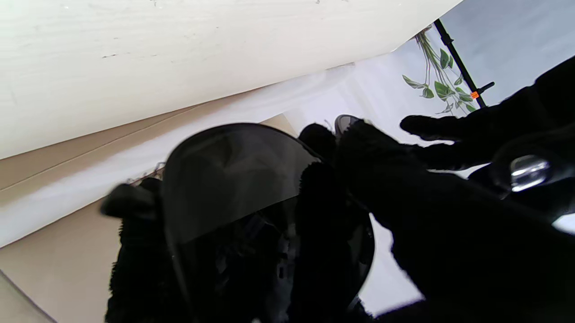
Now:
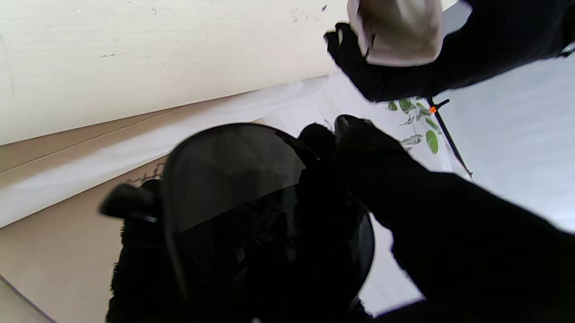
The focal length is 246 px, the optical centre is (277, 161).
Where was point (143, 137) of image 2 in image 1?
[158, 140]
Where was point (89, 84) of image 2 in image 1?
[93, 88]
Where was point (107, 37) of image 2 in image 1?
[103, 35]
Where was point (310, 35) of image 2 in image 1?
[335, 17]
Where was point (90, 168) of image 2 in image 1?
[105, 174]
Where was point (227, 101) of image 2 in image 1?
[244, 97]
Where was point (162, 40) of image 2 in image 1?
[167, 34]
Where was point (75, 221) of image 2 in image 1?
[92, 231]
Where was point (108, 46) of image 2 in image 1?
[106, 45]
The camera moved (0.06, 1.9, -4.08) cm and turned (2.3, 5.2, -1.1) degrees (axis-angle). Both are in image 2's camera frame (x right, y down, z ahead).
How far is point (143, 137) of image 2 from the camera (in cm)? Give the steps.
In image 1: (158, 140)
Lens distortion: small
Without the rotation = (158, 140) rotated by (-2.3, -5.2, 1.1) degrees = (130, 147)
Disparity in x = 130 - 143 = -13 px
Pixels from centre = 130 - 277 = -147 px
Depth = (focal length × move right - pixels from centre × move ahead) / disparity = (246 × 0.06 - (-147) × (-4.08)) / (-13) = (14.76 - 599.76) / (-13) = -585 / (-13) = 45.0 cm
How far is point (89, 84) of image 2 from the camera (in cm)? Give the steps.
In image 1: (93, 88)
Lens distortion: small
Without the rotation = (93, 88) rotated by (-2.3, -5.2, 1.1) degrees = (60, 90)
Disparity in x = 60 - 89 = -29 px
Pixels from centre = 60 - 277 = -217 px
Depth = (focal length × move right - pixels from centre × move ahead) / disparity = (246 × 0.06 - (-217) × (-4.08)) / (-29) = (14.76 - 885.36) / (-29) = -870.6 / (-29) = 30.0 cm
